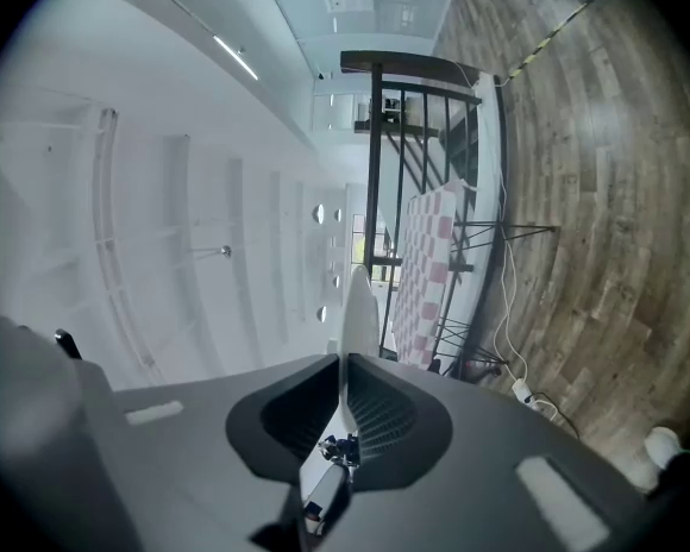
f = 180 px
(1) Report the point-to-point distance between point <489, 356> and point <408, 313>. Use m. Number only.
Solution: 0.79
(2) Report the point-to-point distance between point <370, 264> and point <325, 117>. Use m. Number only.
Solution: 4.15
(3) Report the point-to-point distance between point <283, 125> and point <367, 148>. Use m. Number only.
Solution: 2.00
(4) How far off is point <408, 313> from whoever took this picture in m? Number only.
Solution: 1.05
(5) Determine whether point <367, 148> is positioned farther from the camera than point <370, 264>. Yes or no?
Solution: Yes
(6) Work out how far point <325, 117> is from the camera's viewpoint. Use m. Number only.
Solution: 3.38
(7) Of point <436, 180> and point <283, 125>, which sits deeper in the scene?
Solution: point <436, 180>
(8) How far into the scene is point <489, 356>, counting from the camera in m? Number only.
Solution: 1.08
